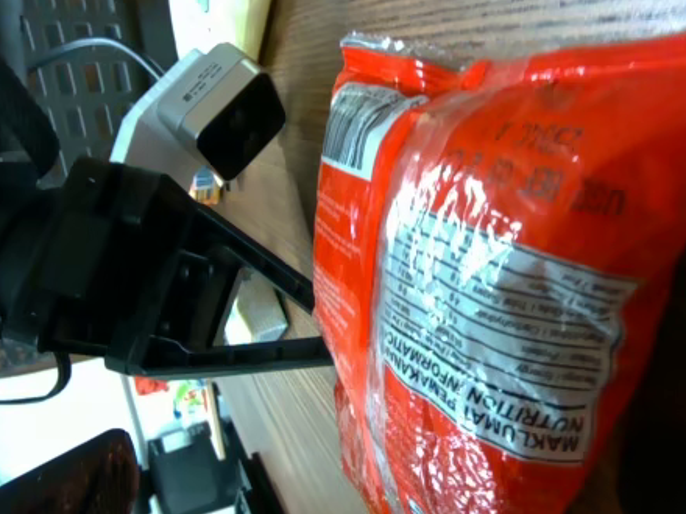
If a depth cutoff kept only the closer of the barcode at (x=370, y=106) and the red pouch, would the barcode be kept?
no

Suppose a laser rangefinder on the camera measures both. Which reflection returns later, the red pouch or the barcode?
the barcode

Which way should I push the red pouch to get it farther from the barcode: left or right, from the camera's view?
right

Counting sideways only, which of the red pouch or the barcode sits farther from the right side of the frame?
the barcode

